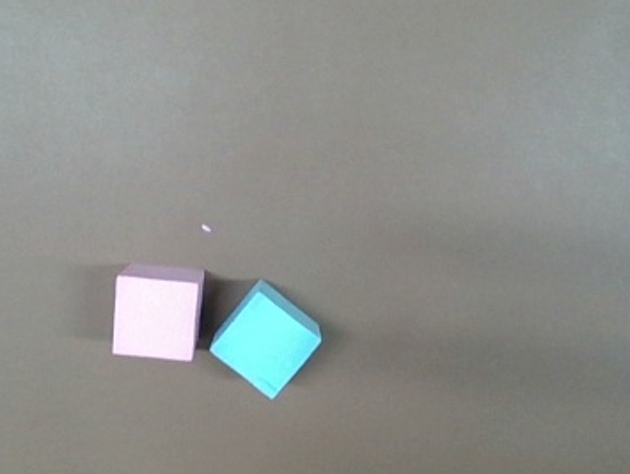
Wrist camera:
Is the gap between the camera and the point at 455,0 smaller than 42 inches? Yes or no?
yes
How far back from the lens is the point at 22,169, in inches?
21.2 inches
I want to know how far the point at 623,244 is from the camera. Give it in inches.
23.1 inches
Judging from the image, how far is the point at 455,0 from the point at 275,75, in inches?
5.9 inches
I'd like the distance from the camera to the point at 128,311. Give it in inches.
20.0 inches
Along the viewing direction, how far away is the point at 275,75, in inches?
21.5 inches
How far away from the viewer does the point at 540,75 sit, in inches?
22.2 inches
please estimate depth for the point at 229,371
Give it in inches.
22.5 inches
